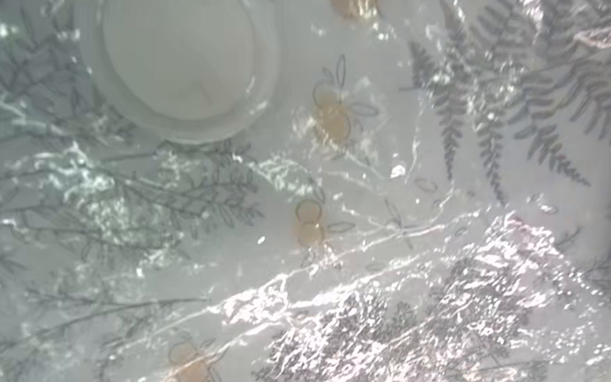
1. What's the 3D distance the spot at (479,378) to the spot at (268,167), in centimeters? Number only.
12.0
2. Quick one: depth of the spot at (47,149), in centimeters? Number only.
16.1
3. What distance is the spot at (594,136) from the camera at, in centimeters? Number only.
18.6
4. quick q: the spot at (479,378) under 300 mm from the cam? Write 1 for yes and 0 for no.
1
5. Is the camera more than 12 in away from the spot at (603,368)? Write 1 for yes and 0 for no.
0
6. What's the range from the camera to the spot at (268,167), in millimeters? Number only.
169
